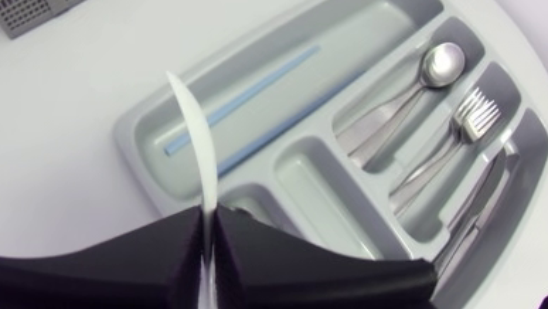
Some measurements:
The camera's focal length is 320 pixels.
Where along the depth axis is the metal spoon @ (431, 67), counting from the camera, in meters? 0.310 m
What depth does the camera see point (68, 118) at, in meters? 0.242 m
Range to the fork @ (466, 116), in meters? 0.297 m
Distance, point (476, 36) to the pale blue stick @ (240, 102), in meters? 0.268 m
